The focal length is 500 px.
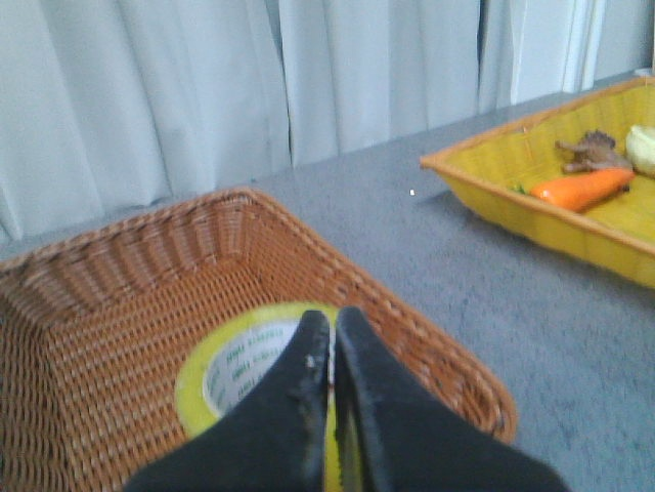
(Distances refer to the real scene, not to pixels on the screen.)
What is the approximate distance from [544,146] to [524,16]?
32.3 centimetres

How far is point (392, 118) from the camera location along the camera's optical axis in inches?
29.35

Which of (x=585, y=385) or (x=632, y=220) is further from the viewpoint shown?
(x=632, y=220)

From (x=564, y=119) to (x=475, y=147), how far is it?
13.9 centimetres

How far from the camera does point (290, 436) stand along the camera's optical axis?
0.06 metres

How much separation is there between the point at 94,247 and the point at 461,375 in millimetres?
313

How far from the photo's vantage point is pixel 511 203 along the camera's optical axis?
17.05 inches

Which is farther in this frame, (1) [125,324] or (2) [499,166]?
(2) [499,166]

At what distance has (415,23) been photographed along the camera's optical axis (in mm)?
685

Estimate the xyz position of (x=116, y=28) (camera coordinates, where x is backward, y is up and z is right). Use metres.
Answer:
(-0.531, 0.206, -0.221)

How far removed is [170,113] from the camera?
1.985 ft

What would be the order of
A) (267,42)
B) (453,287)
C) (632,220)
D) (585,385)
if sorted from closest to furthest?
(585,385), (453,287), (632,220), (267,42)

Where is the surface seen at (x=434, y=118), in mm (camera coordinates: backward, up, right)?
(-796, 168, 167)

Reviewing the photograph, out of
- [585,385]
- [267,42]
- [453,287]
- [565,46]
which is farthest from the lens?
[565,46]

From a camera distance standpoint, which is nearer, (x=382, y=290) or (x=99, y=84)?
(x=382, y=290)

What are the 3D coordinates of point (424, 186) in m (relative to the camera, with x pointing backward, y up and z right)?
(-0.609, 0.048, 0.116)

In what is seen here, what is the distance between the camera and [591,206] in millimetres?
508

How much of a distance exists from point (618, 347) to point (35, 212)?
57.9 centimetres

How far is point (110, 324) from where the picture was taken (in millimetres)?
402

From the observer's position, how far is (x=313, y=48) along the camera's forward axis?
2.068 ft

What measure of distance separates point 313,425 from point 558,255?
0.45 metres

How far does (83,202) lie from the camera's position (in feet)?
1.93

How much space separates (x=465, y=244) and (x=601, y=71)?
2.142ft
